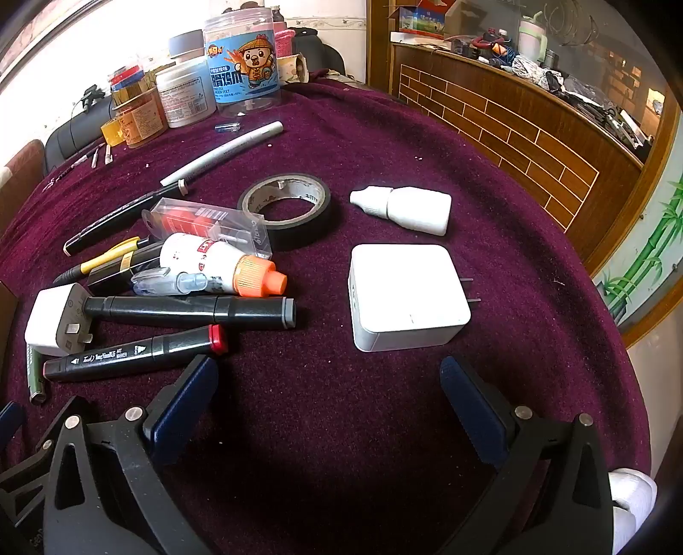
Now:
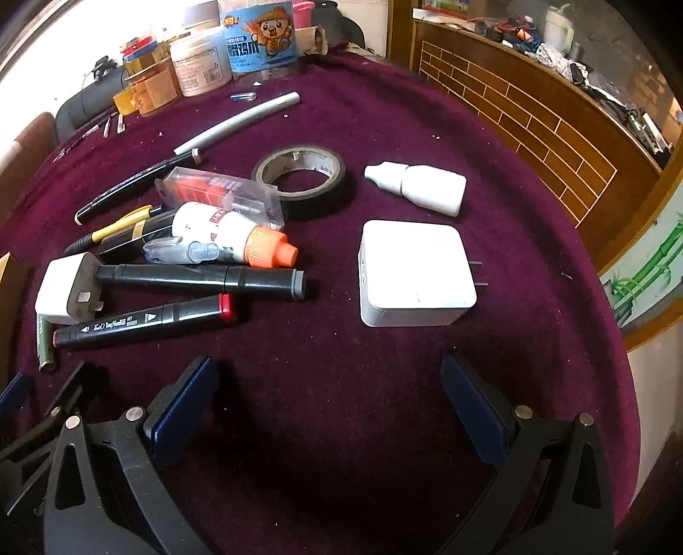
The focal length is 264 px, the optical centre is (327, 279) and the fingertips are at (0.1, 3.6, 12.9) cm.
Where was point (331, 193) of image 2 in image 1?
[317, 220]
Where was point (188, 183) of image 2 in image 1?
[175, 214]
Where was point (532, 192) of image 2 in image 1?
[517, 205]
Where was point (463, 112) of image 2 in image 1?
[444, 132]
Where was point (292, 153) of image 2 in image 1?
[277, 182]
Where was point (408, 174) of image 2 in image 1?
[393, 197]
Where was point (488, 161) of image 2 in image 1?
[472, 178]
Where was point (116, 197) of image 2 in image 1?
[104, 229]
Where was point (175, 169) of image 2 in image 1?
[162, 200]
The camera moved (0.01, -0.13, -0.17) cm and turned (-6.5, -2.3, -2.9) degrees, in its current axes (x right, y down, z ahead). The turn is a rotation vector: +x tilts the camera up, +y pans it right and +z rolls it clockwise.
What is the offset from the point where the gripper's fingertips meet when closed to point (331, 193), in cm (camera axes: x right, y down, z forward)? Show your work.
Same point in image 1: (317, 220)
Lens distortion: small
Without the rotation = (317, 220) rotated by (6.5, 2.3, 2.9) degrees = (331, 187)
Parallax in y = 187 − 193 = -6 px, too small to triangulate
Depth ≈ 14.4 cm
Right of the camera ≈ 0.2 cm
Down from the camera ≈ -4.9 cm
Offset = (right, down, depth) − fingertips = (0.2, -4.9, 14.4) − (0.1, 3.6, 12.9) = (0.1, -8.5, 1.5) cm
Would closing now pinch that exact spot? no
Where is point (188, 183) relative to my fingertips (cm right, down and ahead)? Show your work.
Same point in image 1: (175, 214)
Lens distortion: too large to triangulate
Depth ≈ 13.9 cm
Right of the camera ≈ -8.6 cm
Down from the camera ≈ -5.9 cm
Offset = (right, down, depth) − fingertips = (-8.6, -5.9, 13.9) − (0.1, 3.6, 12.9) = (-8.7, -9.5, 1.0) cm
Would closing now pinch that exact spot? no
